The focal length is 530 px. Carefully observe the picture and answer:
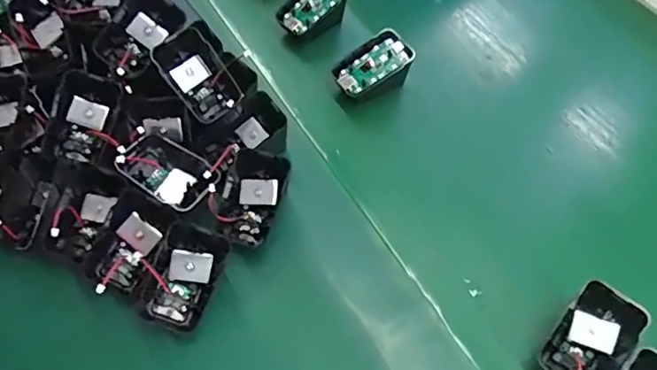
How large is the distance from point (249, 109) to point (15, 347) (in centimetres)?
23.6

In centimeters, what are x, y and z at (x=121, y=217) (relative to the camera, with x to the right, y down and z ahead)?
(-14.5, 2.3, 37.0)

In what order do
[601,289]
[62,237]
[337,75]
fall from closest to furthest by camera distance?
[601,289]
[62,237]
[337,75]

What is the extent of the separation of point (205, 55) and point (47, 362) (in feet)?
0.806

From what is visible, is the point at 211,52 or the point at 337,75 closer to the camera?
the point at 211,52

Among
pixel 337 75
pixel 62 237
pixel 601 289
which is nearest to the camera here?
pixel 601 289

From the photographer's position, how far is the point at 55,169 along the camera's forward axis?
15.10 inches

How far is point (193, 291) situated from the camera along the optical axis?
0.367 metres

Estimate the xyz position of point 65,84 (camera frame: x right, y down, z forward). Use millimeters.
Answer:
(-196, -75, 392)

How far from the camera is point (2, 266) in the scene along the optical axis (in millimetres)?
376

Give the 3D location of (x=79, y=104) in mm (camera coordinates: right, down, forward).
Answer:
(-190, -62, 401)

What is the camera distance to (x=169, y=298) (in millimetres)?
362

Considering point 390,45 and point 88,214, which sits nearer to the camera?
point 88,214

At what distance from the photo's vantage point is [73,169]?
0.388 m

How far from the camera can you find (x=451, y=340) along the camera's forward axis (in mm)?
356

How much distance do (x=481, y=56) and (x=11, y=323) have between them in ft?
1.497

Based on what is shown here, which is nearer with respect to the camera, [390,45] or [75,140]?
[75,140]

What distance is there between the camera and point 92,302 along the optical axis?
1.168ft

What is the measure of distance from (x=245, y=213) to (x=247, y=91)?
0.338 feet

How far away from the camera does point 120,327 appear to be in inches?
13.77

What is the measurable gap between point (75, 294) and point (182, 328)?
0.079m

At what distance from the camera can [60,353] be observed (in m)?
0.347

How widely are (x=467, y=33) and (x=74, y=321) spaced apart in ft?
1.444
